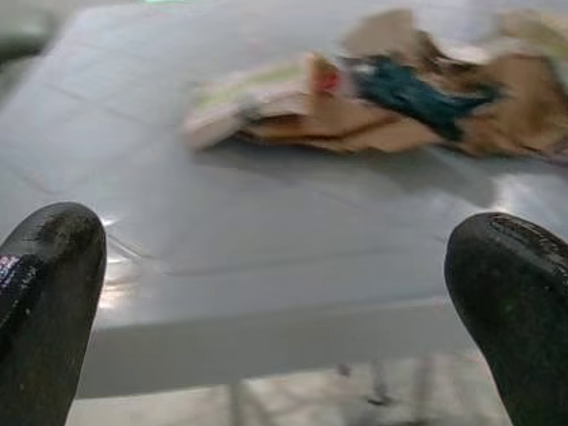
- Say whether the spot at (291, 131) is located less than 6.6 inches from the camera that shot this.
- no
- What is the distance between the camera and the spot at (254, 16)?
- 31.5 inches
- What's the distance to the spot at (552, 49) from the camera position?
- 16.7 inches
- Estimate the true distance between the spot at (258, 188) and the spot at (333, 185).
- 1.8 inches
